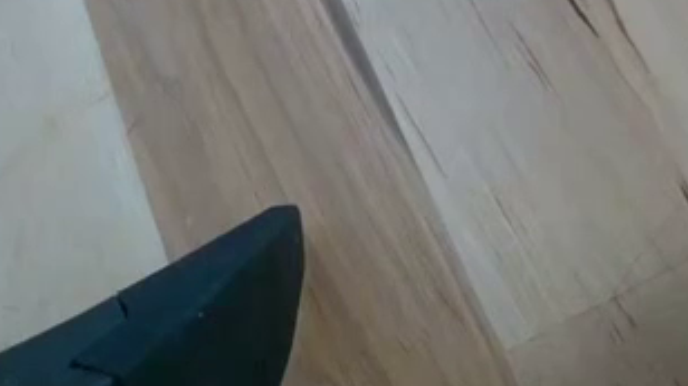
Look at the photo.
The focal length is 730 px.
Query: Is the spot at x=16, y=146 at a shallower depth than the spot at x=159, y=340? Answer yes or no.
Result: No
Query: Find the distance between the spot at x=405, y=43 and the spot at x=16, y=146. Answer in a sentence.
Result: A straight line from the spot at x=405, y=43 to the spot at x=16, y=146 would be 7.4 cm long.
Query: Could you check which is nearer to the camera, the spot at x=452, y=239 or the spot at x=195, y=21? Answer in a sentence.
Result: Of the spot at x=452, y=239 and the spot at x=195, y=21, the lower depth value goes to the spot at x=452, y=239.
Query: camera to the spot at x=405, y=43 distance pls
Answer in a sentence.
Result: The estimated depth of the spot at x=405, y=43 from the camera is 12.9 cm.
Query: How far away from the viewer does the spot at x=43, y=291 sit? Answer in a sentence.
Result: By my estimate, the spot at x=43, y=291 is 13.8 cm from the camera.
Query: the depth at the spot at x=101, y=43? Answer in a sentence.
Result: From the lens, the spot at x=101, y=43 is about 14.5 cm away.
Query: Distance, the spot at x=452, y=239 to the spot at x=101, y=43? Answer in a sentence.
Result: The direct distance between the spot at x=452, y=239 and the spot at x=101, y=43 works out to 7.7 cm.
